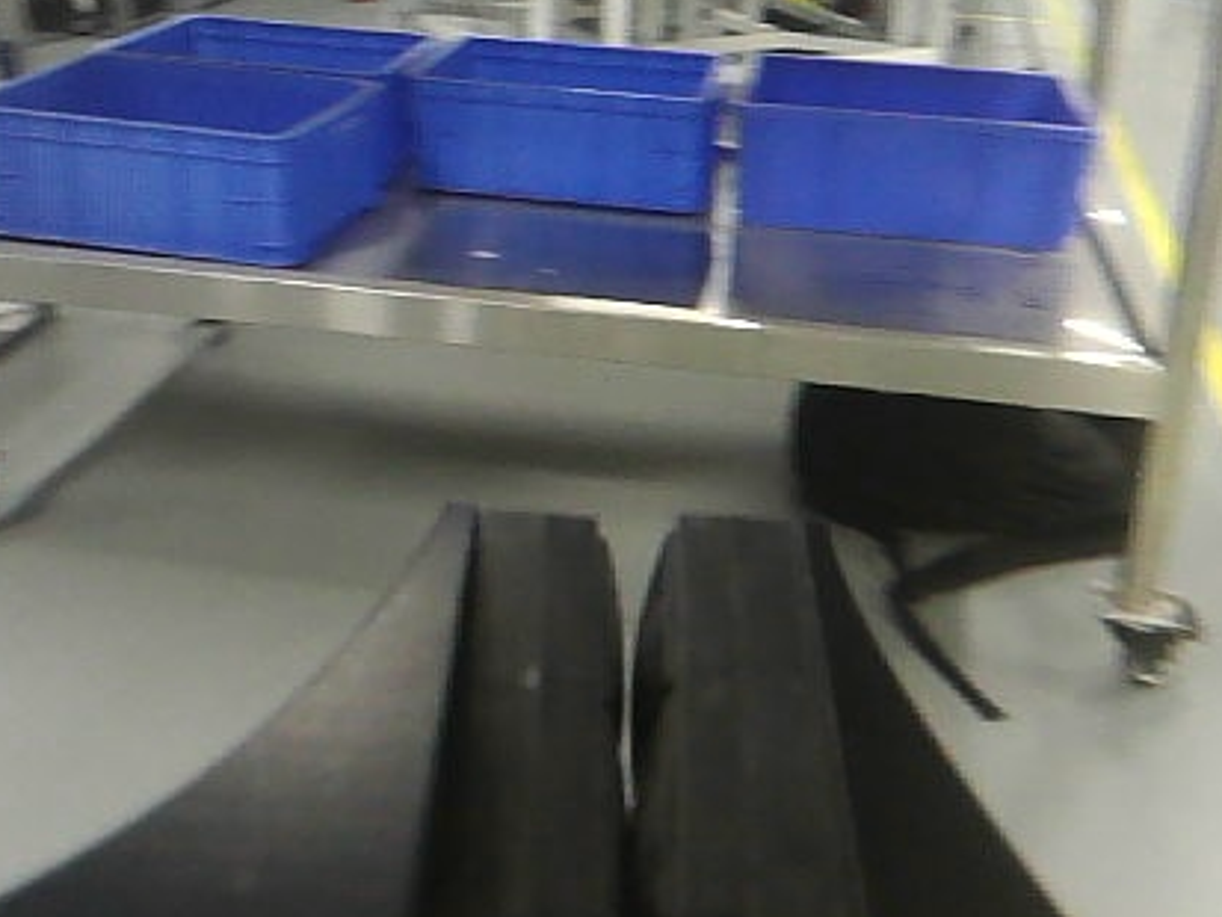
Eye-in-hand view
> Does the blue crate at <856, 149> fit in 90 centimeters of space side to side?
yes
